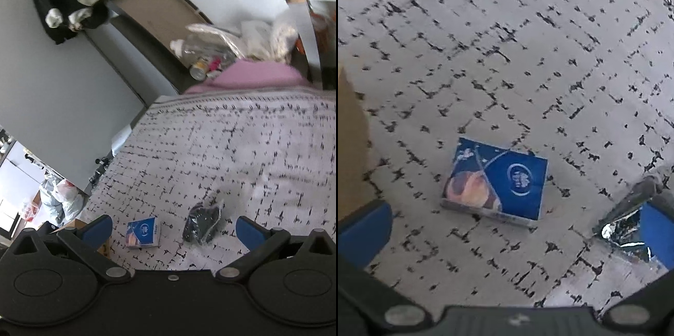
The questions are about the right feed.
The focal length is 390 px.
Q: How wide do my fingers need to spread to hold the blue tissue pack at (494, 186)? Measure in m.
A: 0.067
